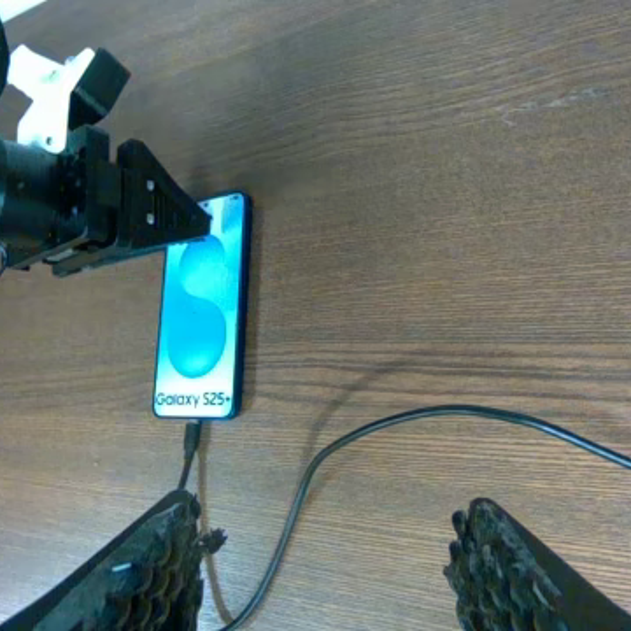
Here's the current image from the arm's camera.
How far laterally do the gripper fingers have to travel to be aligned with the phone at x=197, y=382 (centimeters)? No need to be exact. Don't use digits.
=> left ten centimetres
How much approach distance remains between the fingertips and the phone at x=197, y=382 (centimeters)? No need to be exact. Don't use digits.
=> twenty-six centimetres
